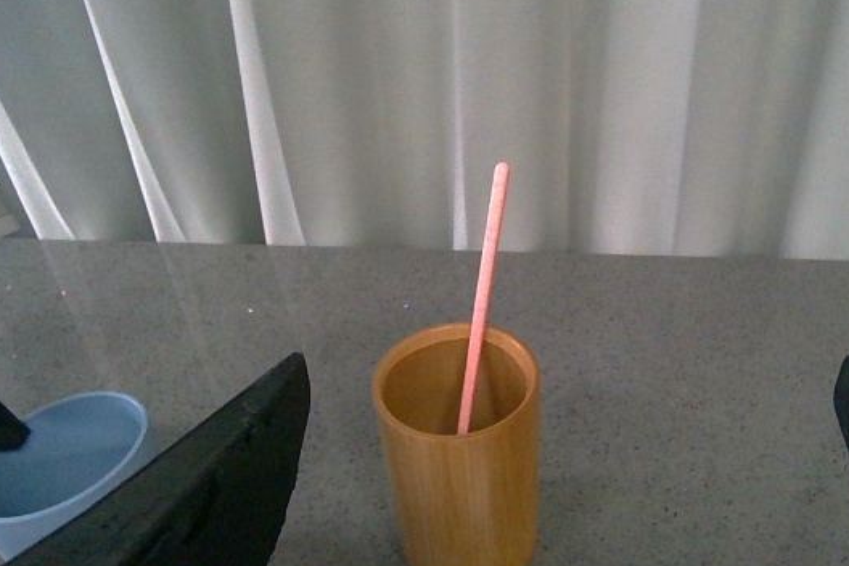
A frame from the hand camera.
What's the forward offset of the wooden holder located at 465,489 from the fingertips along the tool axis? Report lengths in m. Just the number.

0.121

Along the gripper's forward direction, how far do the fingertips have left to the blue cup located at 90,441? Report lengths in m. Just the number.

0.164

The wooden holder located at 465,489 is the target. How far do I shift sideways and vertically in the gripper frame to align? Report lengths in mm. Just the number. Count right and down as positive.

(-28, 185)

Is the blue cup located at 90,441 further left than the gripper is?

yep

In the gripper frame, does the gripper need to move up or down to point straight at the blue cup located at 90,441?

down

